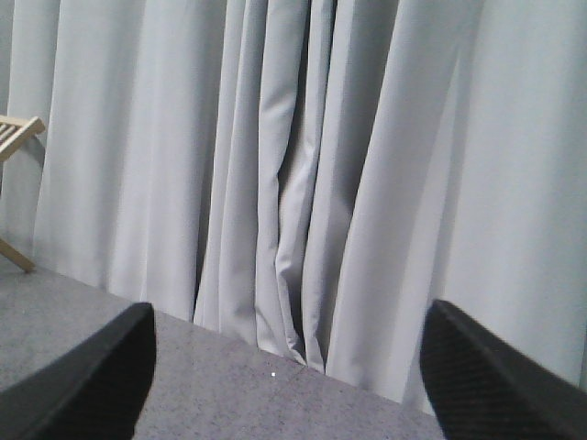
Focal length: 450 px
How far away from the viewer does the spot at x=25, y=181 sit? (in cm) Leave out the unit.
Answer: 84.7
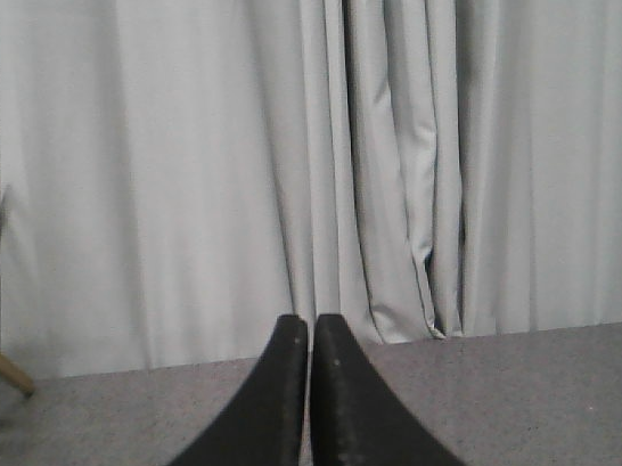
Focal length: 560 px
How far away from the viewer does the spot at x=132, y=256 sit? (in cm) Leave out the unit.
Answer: 73.5
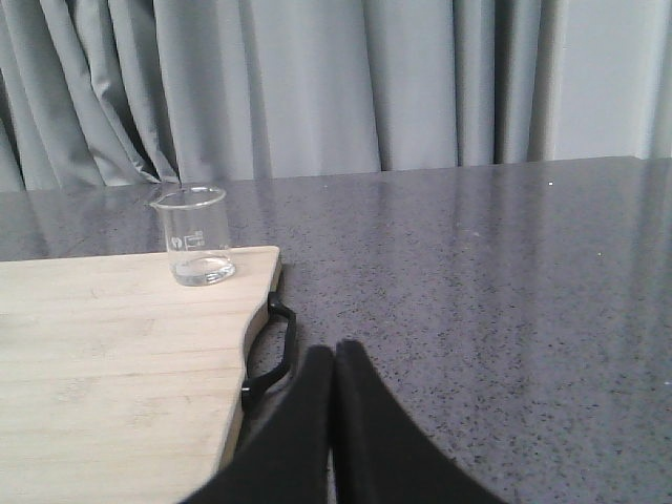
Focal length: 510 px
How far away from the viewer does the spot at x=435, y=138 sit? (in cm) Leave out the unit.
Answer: 73.1
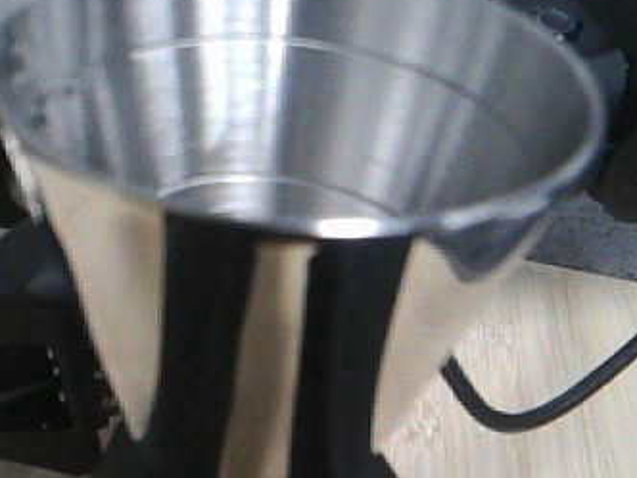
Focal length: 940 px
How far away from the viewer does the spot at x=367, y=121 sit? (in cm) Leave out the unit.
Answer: 11.4
